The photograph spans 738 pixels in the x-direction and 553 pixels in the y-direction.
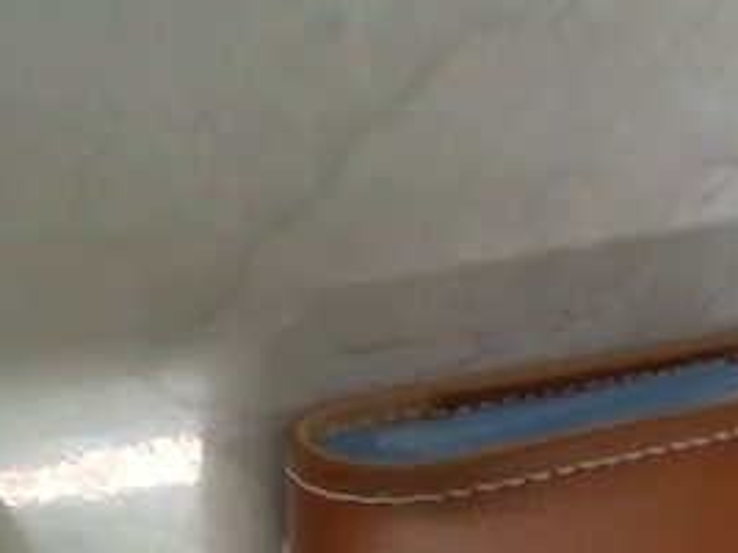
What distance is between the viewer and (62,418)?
0.099m

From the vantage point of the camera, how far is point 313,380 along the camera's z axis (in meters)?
0.112

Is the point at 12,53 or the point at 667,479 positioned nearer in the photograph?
the point at 12,53

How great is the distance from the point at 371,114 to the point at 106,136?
26 mm

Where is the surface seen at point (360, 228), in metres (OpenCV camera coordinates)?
(-0.001, -0.005, 0.109)

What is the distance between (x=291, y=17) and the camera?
0.099m

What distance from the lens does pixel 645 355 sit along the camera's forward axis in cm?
13.3

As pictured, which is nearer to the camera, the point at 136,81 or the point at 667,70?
the point at 136,81

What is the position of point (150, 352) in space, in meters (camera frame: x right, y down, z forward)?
(-0.020, 0.007, 0.102)

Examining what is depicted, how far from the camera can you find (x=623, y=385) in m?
0.126

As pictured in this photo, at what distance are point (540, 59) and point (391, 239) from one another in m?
0.025

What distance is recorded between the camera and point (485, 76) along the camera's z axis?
112 millimetres

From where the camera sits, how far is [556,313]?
0.416ft

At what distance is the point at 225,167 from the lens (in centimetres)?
10.0

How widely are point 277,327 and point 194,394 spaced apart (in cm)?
1.0

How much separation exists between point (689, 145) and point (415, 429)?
1.98 inches

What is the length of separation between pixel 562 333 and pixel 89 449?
0.056m

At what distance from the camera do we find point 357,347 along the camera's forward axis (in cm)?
11.4

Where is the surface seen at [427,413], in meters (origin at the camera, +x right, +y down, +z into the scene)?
(0.006, 0.015, 0.114)

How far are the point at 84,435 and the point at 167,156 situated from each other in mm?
27

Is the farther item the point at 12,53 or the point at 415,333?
the point at 415,333
